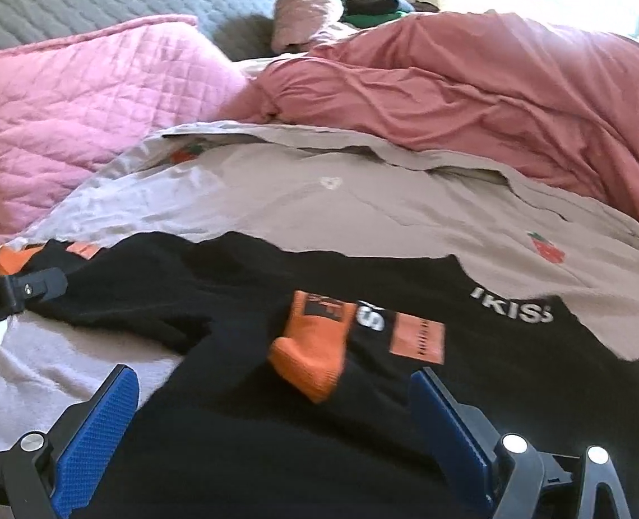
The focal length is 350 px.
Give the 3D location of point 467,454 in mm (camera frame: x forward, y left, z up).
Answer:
(71, -40, -48)

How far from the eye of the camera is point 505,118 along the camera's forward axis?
0.500 m

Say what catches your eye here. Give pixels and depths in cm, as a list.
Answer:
- pink quilted pillow (75,98): 46.5 cm
- big rumpled rose-red blanket (529,93): 46.6 cm

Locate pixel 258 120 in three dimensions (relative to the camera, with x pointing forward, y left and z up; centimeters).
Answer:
(72.8, 13.1, 31.8)

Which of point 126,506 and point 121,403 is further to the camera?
point 126,506

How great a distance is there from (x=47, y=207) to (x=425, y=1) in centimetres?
265.9

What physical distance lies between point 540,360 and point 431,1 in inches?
104.73

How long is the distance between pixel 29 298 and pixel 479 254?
0.412 meters

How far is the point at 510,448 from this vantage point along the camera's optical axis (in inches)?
2.56

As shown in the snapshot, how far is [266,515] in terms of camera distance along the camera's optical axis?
0.146 meters

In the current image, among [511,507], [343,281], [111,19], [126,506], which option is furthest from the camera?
[111,19]

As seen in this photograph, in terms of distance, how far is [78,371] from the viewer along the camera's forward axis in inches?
8.30

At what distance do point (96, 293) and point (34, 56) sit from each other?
0.560 m

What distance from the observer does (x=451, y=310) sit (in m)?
0.289

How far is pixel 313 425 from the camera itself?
0.198 meters

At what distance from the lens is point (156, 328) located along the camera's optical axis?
24.2cm

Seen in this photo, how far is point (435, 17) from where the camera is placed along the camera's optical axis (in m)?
0.531

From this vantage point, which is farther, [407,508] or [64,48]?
[64,48]
